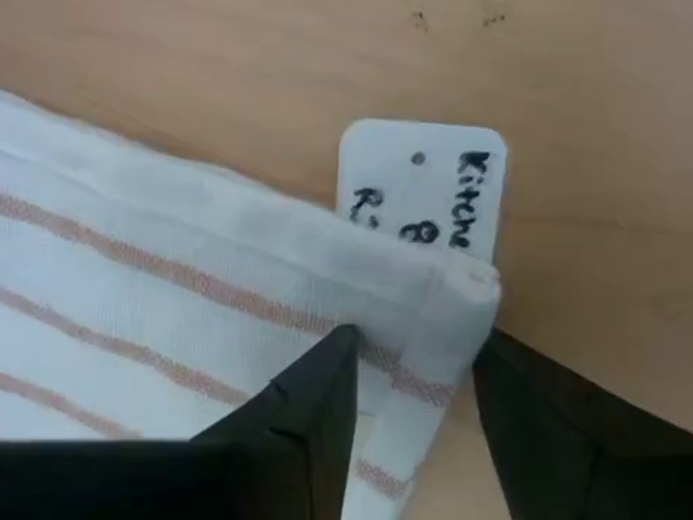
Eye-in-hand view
So how far away from us is pixel (536, 340) in this picture (centimeters)? Answer in a sentence. -> The range from the camera to pixel (536, 340) is 10.1cm.
Between pixel (83, 22) and pixel (9, 146), how far is it (centimeters)? Answer in a sentence. -> Going straight from pixel (9, 146) to pixel (83, 22) covers 4.2cm.
Need depth of pixel (331, 54) from the camera. Use centimeters. Answer in a sentence. -> The distance from the camera to pixel (331, 54) is 9.7cm.
Let me know the depth of pixel (83, 22). Use centimeters. Answer in a sentence. -> The photo places pixel (83, 22) at a depth of 11.2cm.
How far away from the viewer does pixel (612, 161) sit (centimeters)? Answer in a sentence. -> Pixel (612, 161) appears at a camera distance of 8.6cm.
What's the camera's distance to pixel (529, 322) (centimeters)? Answer in a sentence. -> The range from the camera to pixel (529, 322) is 10.0cm.
How much distance separates the camera from pixel (192, 129) (centimeters)? Answer in a sentence. -> Measured from the camera, pixel (192, 129) is 11.2cm away.
